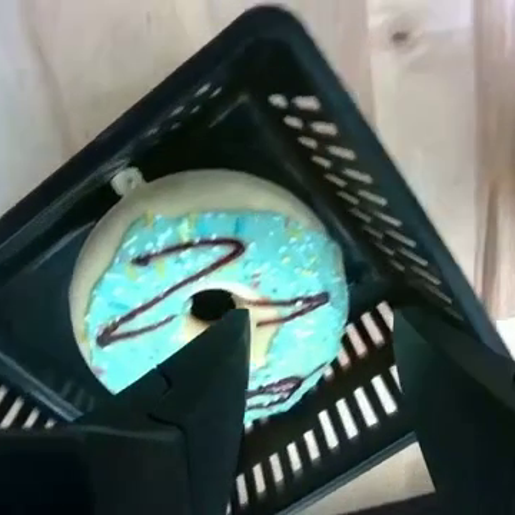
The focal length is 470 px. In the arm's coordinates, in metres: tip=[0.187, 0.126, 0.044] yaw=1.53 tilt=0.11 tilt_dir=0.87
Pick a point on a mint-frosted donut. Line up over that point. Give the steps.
Mint-frosted donut: pixel (209, 243)
Spot straight below the gripper: (330, 322)
Offset right in the image ≈ -0.028 m
Offset up in the image ≈ 0.022 m
Image right, in the arm's axes = (cos(yaw), sin(yaw)) = (cos(1.53), sin(1.53)) = (0.041, 0.999)
Image up, in the arm's axes = (-sin(yaw), cos(yaw)) = (-0.999, 0.041)
Move = offset right × image right + offset up × image up = -0.028 × (0.041, 0.999) + 0.022 × (-0.999, 0.041) = (-0.023, -0.027) m
New position = tip + move = (0.187, 0.126) + (-0.023, -0.027) = (0.164, 0.099) m
Length of the move = √((-0.023)² + (-0.027)²) = 0.035 m
Lined up to begin with (within 0.02 m)? 0.035 ≥ 0.02, so no
